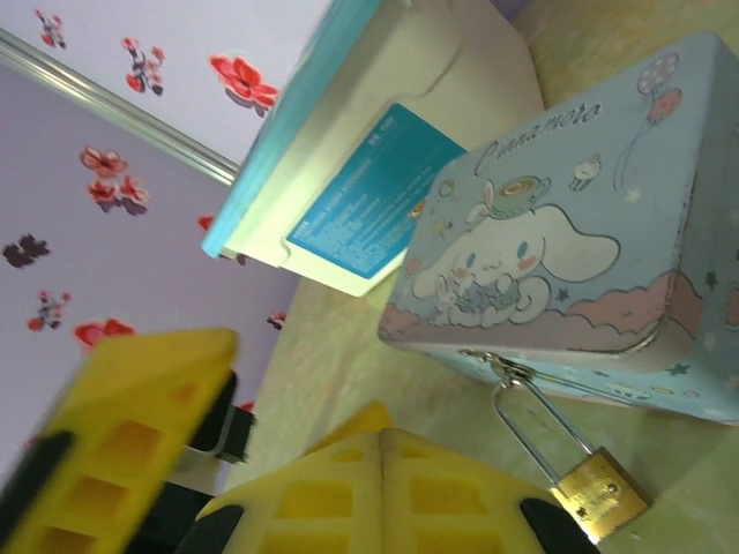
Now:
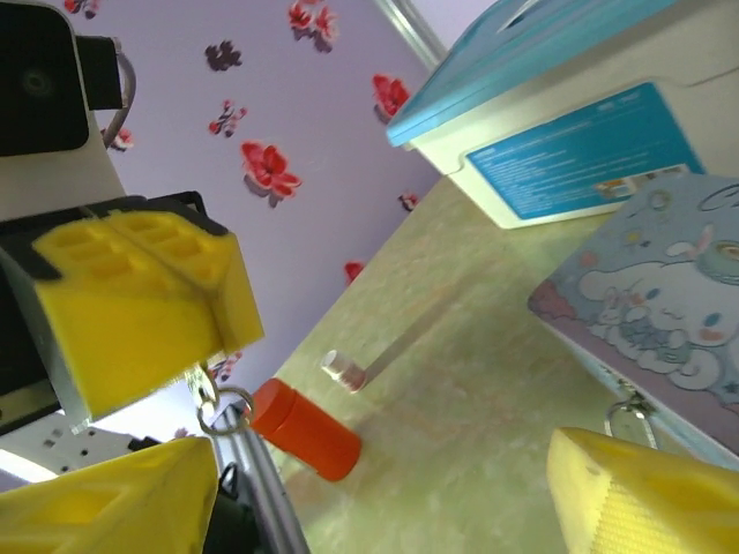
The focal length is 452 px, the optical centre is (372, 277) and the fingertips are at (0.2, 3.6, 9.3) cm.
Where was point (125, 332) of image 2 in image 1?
out of view
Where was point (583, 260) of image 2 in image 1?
[410, 269]
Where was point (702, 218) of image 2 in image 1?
[480, 180]
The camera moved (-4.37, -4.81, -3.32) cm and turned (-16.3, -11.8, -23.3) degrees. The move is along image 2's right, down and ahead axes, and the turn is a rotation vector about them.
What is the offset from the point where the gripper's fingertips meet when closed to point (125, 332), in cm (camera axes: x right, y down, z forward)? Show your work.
Same point in image 1: out of view, so can't triangulate
Depth by eye: about 9.9 cm
Right of the camera = (x - centre x) * depth / focal length = (125 - 372) * 9.9 / 452 = -5.4 cm
Down from the camera = (y - centre y) * depth / focal length = (332 - 277) * 9.9 / 452 = 1.2 cm
From the fingertips = (right, down, depth) - fingertips = (-5.4, 1.2, 9.9) - (0.2, 3.6, 9.3) = (-5.6, -2.4, 0.6) cm
Is that point where the fingertips would close? no
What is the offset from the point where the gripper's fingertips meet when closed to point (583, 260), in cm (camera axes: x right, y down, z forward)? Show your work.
Same point in image 1: (410, 269)
Lens distortion: small
Corrected for the turn = (410, 269) rotated by (16.3, 11.8, 23.3) degrees = (536, 174)
Disparity in y = 174 - 260 = -86 px
Pixels from centre = 174 - 277 = -103 px
Depth = (focal length * move down - pixels from centre * move ahead) / disparity = (452 * (-4.81) - (-103) * (-3.32)) / (-86) = (-2174.12 - 341.96) / (-86) = -2516.08 / (-86) = 29.3 cm
Right of the camera: about 13.8 cm
Down from the camera: about -1.1 cm
From the fingertips = (right, down, depth) - fingertips = (13.8, -1.1, 29.3) - (0.2, 3.6, 9.3) = (13.6, -4.7, 20.0) cm
Is that point where the fingertips would close? no
